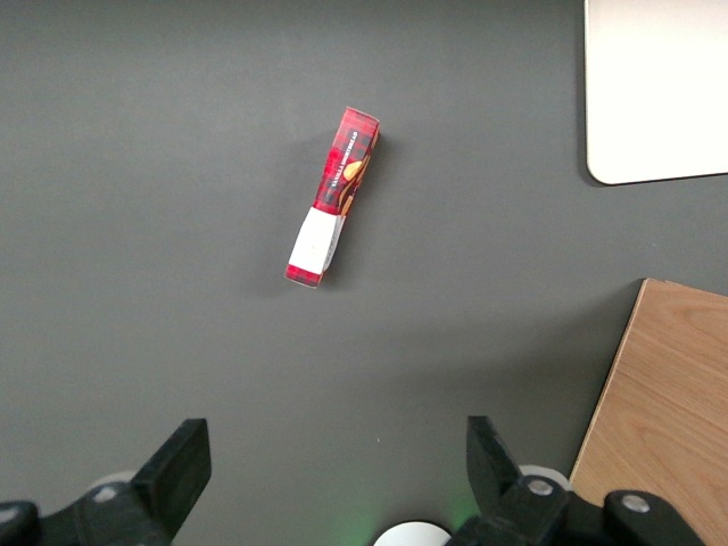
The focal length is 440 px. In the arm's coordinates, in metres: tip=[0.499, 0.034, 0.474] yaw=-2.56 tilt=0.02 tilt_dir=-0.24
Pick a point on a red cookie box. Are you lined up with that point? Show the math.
Red cookie box: at (333, 198)
Where the gripper would land: (361, 266)
Error right in the image ≈ -0.028 m
Error up in the image ≈ 0.092 m
Image right, in the arm's axes = (cos(yaw), sin(yaw)) = (cos(-2.56), sin(-2.56)) = (-0.836, -0.549)
Image up, in the arm's axes = (-sin(yaw), cos(yaw)) = (0.549, -0.836)
Move = error right × image right + error up × image up = -0.028 × (-0.836, -0.549) + 0.092 × (0.549, -0.836) = (0.074, -0.062) m
New position = tip + move = (0.499, 0.034) + (0.074, -0.062) = (0.573, -0.028) m
Distance to move = √(0.074² + (-0.062)²) = 0.097 m
Lined up (within 0.02 m)? 0.097 ≥ 0.02, so no
